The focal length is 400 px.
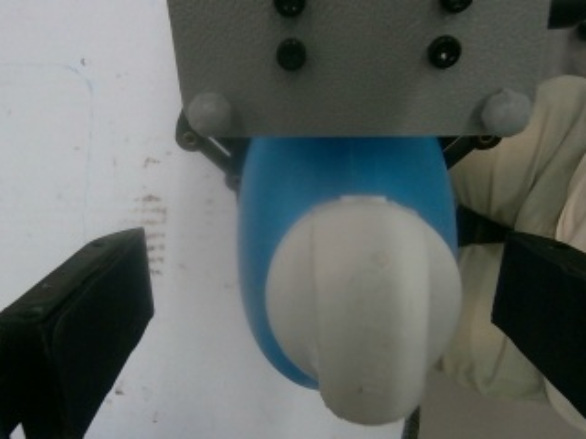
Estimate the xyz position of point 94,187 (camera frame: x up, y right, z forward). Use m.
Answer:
(0.030, -0.184, 0.360)

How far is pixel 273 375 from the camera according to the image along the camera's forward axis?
35.0cm

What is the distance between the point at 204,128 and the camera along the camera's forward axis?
0.301 ft

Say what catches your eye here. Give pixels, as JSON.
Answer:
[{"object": "white cap", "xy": [365, 310]}]

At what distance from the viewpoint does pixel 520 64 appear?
0.084 m

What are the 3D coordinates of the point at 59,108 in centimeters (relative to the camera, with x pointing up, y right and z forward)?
(10.4, -21.8, 36.1)

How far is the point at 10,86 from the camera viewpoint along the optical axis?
363mm

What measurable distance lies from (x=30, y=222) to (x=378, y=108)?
383 millimetres

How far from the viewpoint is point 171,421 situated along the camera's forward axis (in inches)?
13.99

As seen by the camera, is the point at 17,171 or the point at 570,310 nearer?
the point at 570,310

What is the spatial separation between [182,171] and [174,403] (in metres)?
0.211

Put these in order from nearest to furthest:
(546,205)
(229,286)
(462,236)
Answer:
(229,286)
(546,205)
(462,236)

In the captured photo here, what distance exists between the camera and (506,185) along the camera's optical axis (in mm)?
465

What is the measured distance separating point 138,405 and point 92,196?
0.196 meters

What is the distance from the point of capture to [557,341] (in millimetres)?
78

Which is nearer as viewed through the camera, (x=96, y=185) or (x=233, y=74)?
(x=233, y=74)

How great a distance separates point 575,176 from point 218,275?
14.52 inches

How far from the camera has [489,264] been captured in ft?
1.558
